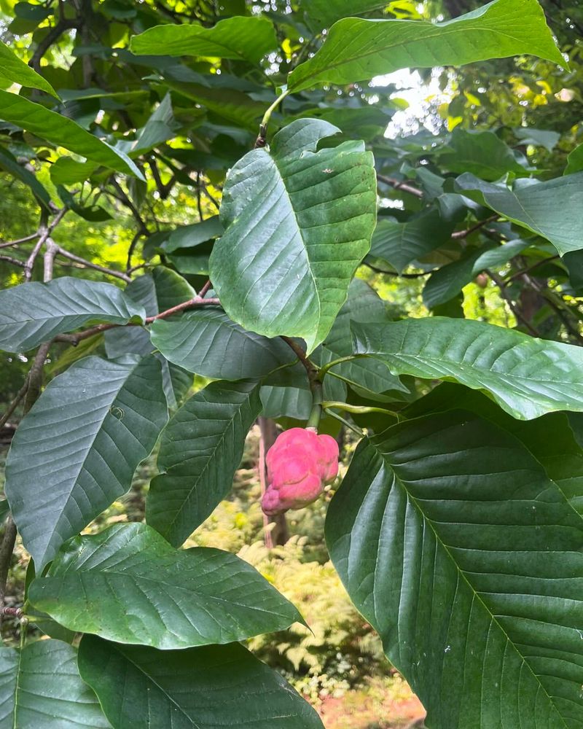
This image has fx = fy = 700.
Q: Ranking the brown branch at (146, 321) and the pink magnolia fruit by distance from the camera, which comes out farther?
A: the brown branch
Q: How broad is the pink magnolia fruit? Roughly is fine.
A: roughly 42 millimeters
Q: How far does the large green leaf at (157, 591) extend at its longest? Roughly is fine.
A: roughly 159 millimeters
